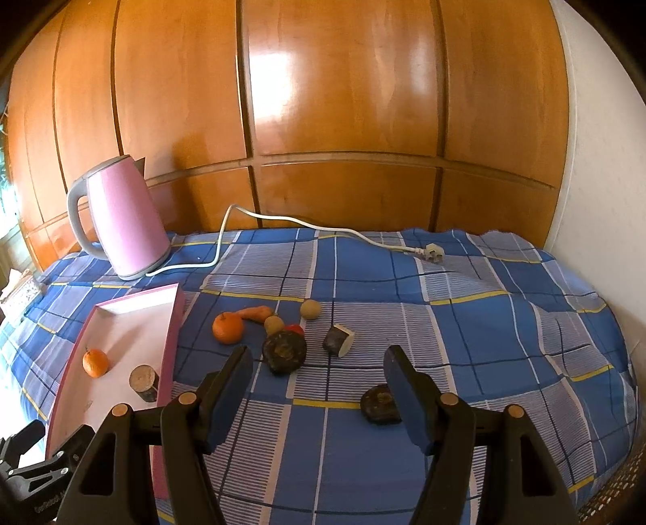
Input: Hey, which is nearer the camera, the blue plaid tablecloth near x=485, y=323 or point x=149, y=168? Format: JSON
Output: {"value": "blue plaid tablecloth near x=485, y=323"}
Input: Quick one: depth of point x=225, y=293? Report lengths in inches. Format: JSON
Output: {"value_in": 14.1}
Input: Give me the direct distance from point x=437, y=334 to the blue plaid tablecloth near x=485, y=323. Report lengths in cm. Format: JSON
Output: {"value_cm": 8.1}
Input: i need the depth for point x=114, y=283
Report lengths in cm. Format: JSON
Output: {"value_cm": 39.9}
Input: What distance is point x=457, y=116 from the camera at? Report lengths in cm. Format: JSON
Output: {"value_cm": 34.7}
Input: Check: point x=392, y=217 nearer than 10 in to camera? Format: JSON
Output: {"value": false}
